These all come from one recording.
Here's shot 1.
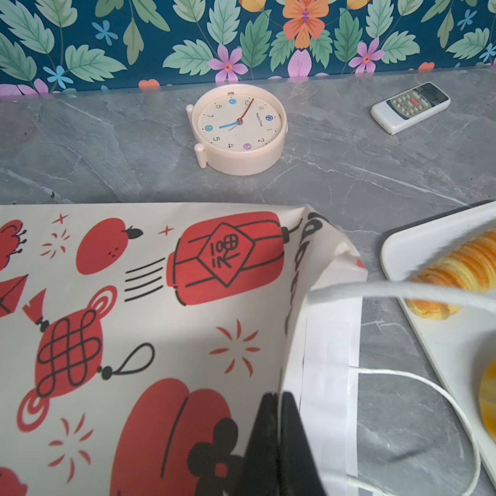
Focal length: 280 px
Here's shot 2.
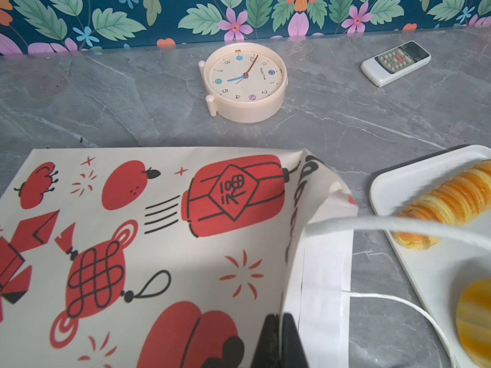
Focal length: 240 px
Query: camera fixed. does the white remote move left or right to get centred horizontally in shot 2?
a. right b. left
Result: b. left
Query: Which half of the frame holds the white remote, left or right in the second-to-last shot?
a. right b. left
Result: a. right
